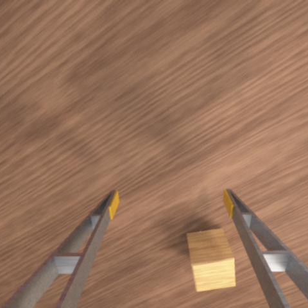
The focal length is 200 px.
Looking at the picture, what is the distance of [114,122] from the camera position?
0.18 metres

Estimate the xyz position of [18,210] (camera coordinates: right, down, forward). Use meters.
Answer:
(-0.142, 0.059, 0.226)

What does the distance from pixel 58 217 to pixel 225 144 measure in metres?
0.19

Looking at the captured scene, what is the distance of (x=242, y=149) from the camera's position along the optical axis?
189 mm

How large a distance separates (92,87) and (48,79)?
0.04m

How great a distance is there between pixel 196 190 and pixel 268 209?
8.7 centimetres

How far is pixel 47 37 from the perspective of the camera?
15.9 centimetres

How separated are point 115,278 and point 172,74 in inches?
10.07

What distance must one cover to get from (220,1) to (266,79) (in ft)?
0.23

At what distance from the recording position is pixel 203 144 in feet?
0.62

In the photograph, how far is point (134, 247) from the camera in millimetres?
244

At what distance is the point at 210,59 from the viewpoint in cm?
16.0

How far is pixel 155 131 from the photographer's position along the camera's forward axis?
186mm

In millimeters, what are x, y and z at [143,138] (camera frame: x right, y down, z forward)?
(-9, -15, 188)

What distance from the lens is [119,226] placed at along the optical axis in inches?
9.11

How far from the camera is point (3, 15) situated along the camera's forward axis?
155 millimetres

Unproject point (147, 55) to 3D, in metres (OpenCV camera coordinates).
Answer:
(-0.004, -0.078, 0.161)
